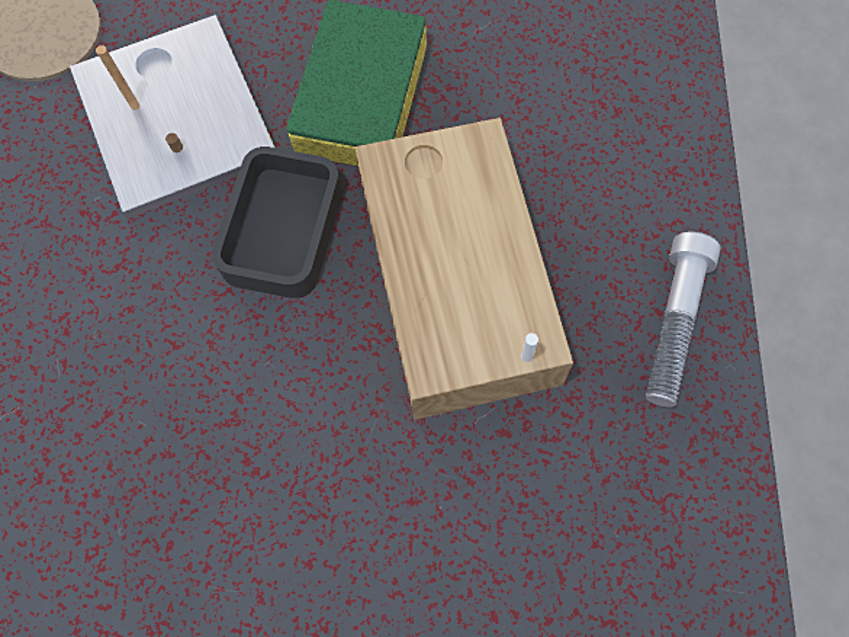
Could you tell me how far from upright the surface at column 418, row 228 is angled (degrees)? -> 90
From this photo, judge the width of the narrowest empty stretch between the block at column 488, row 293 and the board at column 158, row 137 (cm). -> 6.2
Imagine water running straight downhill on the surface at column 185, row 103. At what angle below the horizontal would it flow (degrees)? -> 0
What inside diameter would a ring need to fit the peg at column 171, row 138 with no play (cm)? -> 0.8
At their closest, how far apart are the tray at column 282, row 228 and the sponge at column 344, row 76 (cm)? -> 1.0
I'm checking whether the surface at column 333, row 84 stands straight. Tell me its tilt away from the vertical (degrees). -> 90
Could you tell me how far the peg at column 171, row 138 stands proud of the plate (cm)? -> 1.2
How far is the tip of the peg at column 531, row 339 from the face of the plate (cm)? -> 3.3
